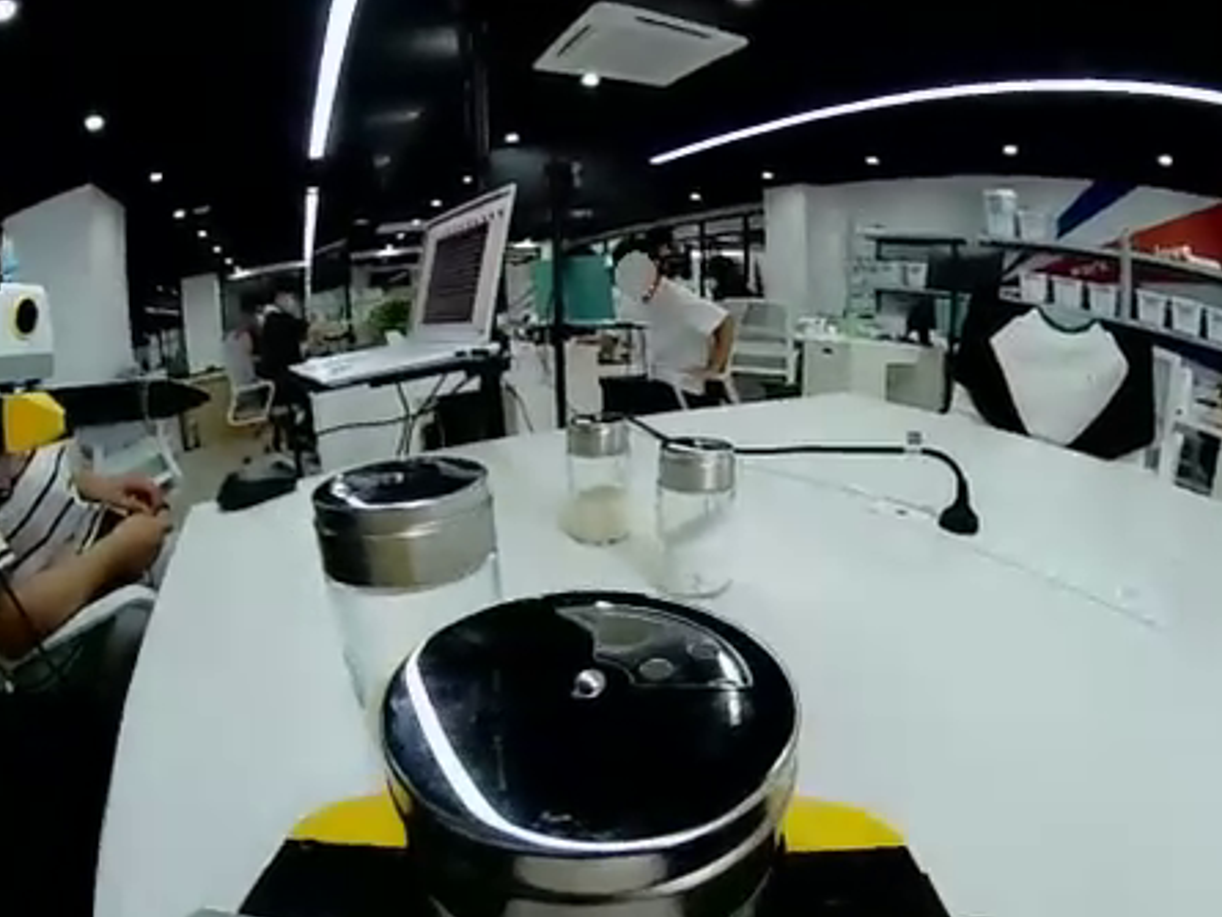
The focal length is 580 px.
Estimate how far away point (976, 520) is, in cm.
40.5
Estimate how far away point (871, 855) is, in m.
0.074
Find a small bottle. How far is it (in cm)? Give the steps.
Position in the image: (696, 468)
Edge pixels: (657, 517), (731, 517)
Apparent size = 731 - 657 = 74 px
Actual size ~ 4.2 cm
Depth = focal length * actual size / apparent size = 580 * 4.2 / 74 = 32.9 cm
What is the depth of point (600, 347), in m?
2.363
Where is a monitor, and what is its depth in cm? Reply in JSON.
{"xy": [465, 242], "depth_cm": 81.9}
